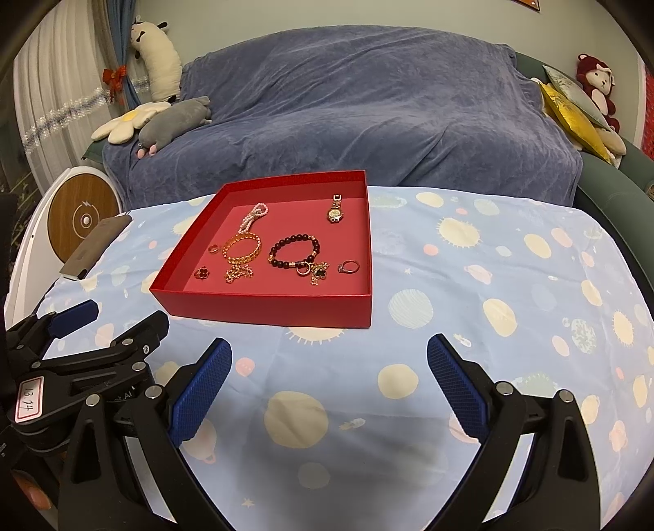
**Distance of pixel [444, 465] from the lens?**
It's about 5.2 inches away.

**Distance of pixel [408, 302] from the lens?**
It's about 9.9 inches away.

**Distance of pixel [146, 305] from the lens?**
It's about 10.9 inches away.

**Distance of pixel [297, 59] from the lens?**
It's about 36.6 inches away.

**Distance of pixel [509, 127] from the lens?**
It's about 27.6 inches away.

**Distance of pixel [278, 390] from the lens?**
It's about 7.7 inches away.

